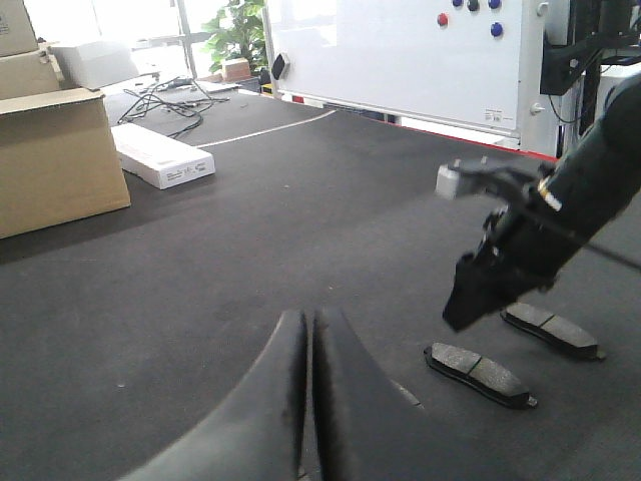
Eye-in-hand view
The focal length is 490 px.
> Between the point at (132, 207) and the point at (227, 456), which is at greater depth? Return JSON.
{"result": "point at (132, 207)"}
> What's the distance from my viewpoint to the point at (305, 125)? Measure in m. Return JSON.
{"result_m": 1.507}
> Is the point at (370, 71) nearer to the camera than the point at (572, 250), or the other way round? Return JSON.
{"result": "point at (572, 250)"}
